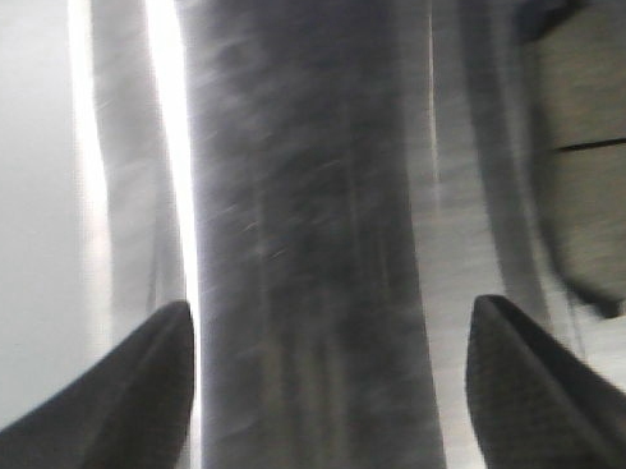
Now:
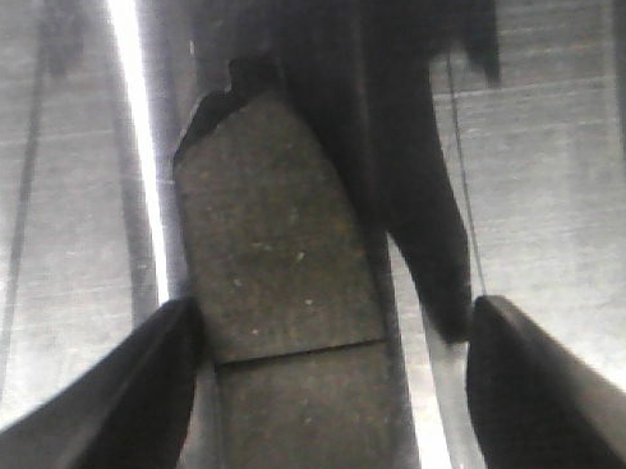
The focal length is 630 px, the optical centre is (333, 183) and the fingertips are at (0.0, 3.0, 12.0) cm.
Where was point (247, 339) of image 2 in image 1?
[572, 133]
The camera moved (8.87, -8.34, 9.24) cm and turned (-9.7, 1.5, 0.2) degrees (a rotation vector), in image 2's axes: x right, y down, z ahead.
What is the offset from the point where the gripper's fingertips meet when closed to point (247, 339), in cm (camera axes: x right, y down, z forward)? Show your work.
Match in image 1: (572, 133)
Lens distortion: small
With the camera's turn undone = (572, 133) rotated by (9.7, -1.5, -0.2) degrees = (559, 23)
Parallax in y = 23 - 339 = -316 px
Pixels from centre = 23 - 183 = -160 px
Depth = (focal length * move down - pixels from centre * move ahead) / parallax = (630 * (-8.34) - (-160) * 9.24) / (-316) = (-5254.2 - (-1478.4)) / (-316) = -3775.8 / (-316) = 11.9 cm
Right of the camera = (x - centre x) * depth / focal length = (247 - 333) * 11.9 / 630 = -1.6 cm
Down from the camera = (y - centre y) * depth / focal length = (339 - 183) * 11.9 / 630 = 2.9 cm
From the fingertips = (right, down, depth) - fingertips = (-1.6, 2.9, 11.9) - (0.0, 3.0, 12.0) = (-1.6, -0.1, -0.1) cm
Between the fingers? yes
